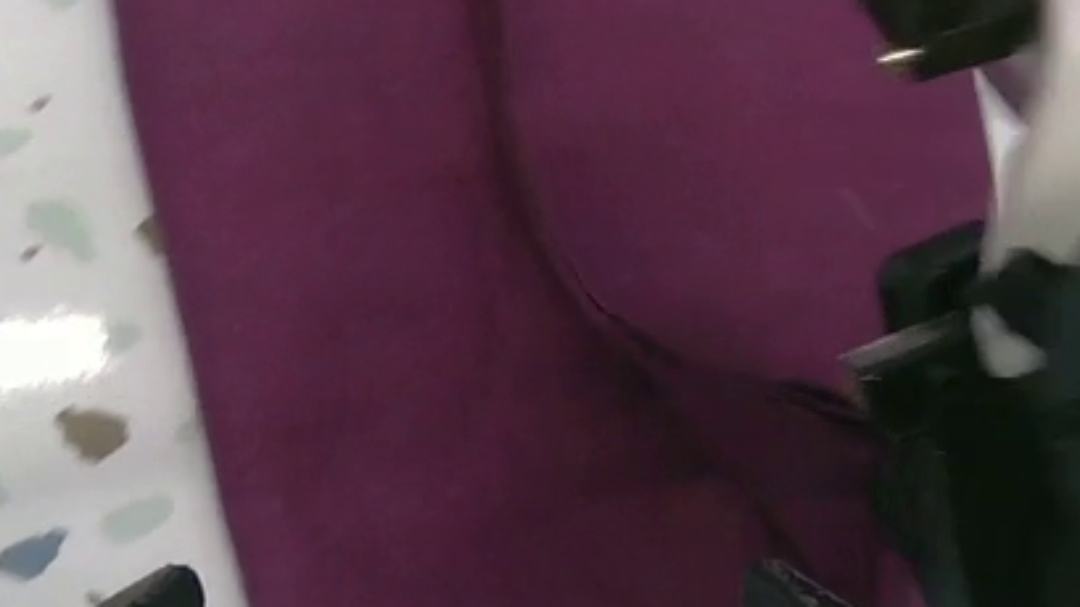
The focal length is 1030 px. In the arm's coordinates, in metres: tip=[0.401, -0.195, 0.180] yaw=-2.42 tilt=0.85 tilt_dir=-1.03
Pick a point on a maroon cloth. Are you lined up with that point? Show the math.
Maroon cloth: pixel (497, 502)
Where the gripper would land, going straight down: (392, 490)
Error right in the image: about 0.030 m
Error up in the image: about -0.004 m
Image right, in the arm's axes = (cos(yaw), sin(yaw)) = (cos(-2.42), sin(-2.42)) = (-0.751, -0.661)
Image up, in the arm's axes = (-sin(yaw), cos(yaw)) = (0.661, -0.751)
Move = error right * image right + error up * image up = 0.030 * (-0.751, -0.661) + (-0.004) * (0.661, -0.751) = (-0.025, -0.017) m
New position = tip + move = (0.401, -0.195) + (-0.025, -0.017) = (0.376, -0.212) m
Distance to move = sqrt((-0.025)^2 + (-0.017)^2) = 0.030 m
Lined up (within 0.02 m)? 0.030 >= 0.02, so no
